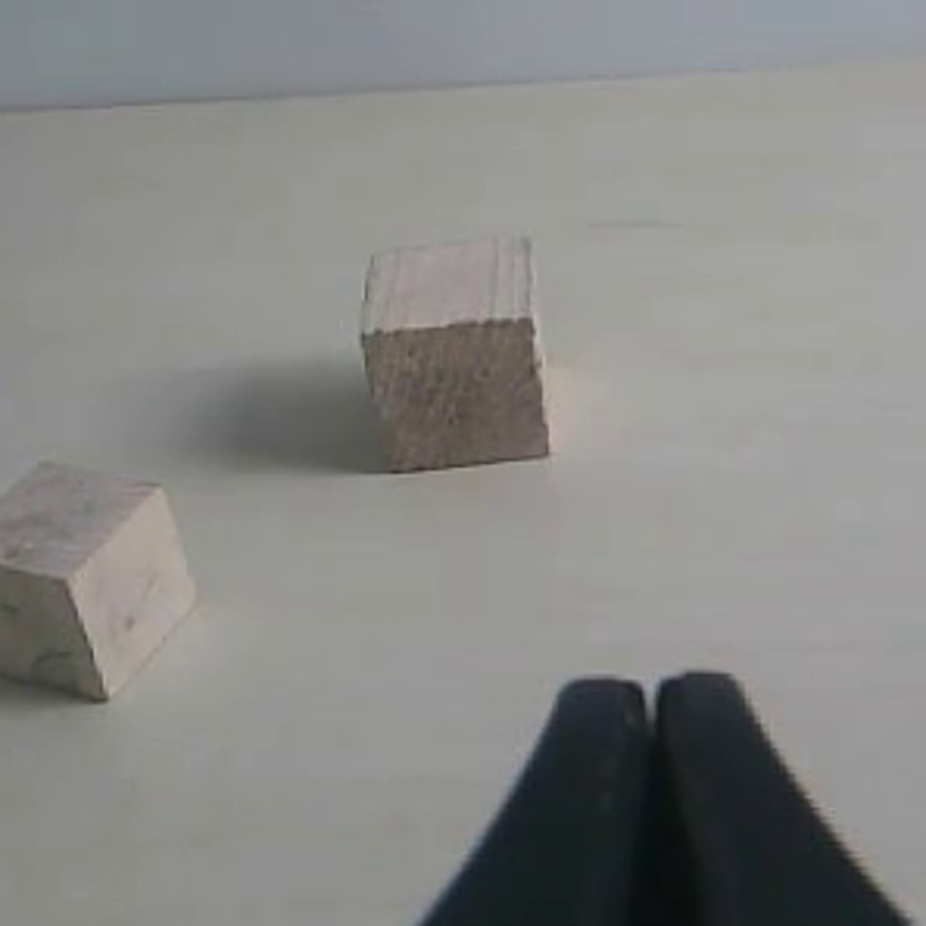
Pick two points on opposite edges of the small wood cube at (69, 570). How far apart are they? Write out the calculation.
Real size ≈ 5.4 cm
Endpoints: (5, 499), (149, 659)
Size in pixels = sqrt((149 - 5)^2 + (659 - 499)^2) = 215 px
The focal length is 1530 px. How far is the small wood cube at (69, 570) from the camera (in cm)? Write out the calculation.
Distance from the camera = focal length * real size / size in pixels = 1530 * 5.4 / 215 = 38.4 cm
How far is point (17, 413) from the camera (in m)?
0.501
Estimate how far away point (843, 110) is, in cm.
64.3
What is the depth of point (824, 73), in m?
0.675
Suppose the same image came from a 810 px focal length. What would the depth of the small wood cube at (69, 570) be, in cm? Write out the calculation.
Distance from the camera = focal length * real size / size in pixels = 810 * 5.4 / 215 = 20.3 cm
